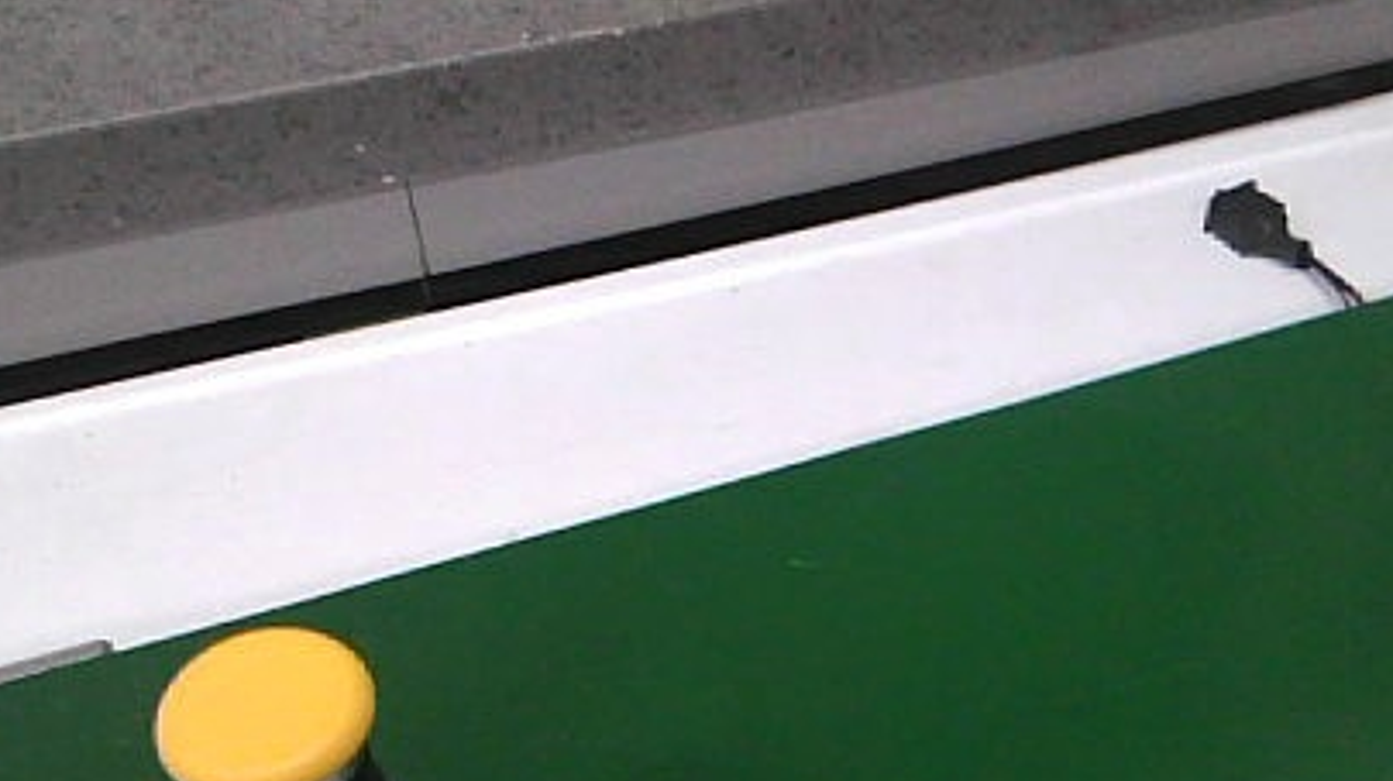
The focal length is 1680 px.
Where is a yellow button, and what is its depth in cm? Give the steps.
Position in the image: (263, 720)
Endpoints: (155, 738), (374, 694)
Apparent size = sqrt((374 - 155)^2 + (738 - 694)^2) = 223 px
Real size ≈ 3.9 cm
Distance from the camera = focal length * real size / apparent size = 1680 * 3.9 / 223 = 29.4 cm
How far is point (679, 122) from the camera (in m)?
0.567
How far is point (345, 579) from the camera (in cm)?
51.3
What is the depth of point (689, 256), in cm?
61.9
